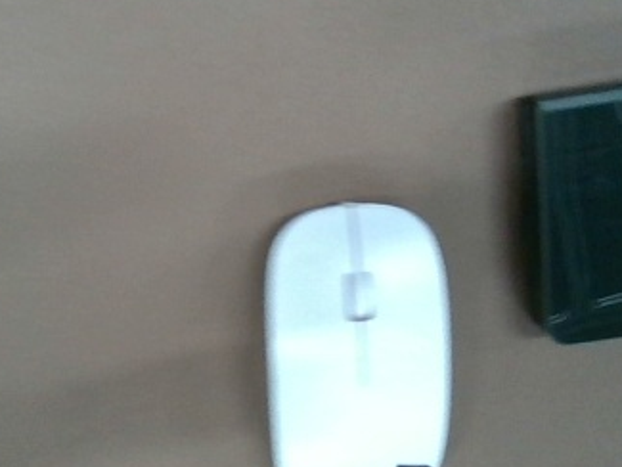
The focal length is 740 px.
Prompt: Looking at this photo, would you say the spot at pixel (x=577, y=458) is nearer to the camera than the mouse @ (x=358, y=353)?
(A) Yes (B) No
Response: B

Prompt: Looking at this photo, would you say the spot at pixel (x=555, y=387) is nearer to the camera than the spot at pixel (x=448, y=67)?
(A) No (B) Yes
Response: A

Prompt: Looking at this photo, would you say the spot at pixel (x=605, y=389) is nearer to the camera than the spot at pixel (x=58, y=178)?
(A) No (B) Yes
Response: A

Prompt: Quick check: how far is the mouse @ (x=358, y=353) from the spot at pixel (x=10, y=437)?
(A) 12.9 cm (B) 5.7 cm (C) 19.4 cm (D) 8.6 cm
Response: A

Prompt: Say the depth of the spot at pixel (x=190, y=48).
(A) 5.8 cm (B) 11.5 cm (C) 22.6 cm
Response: C

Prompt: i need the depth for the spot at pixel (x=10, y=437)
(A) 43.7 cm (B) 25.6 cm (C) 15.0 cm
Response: B

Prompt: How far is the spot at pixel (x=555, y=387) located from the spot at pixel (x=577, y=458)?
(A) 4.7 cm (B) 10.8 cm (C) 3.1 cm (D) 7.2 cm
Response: C

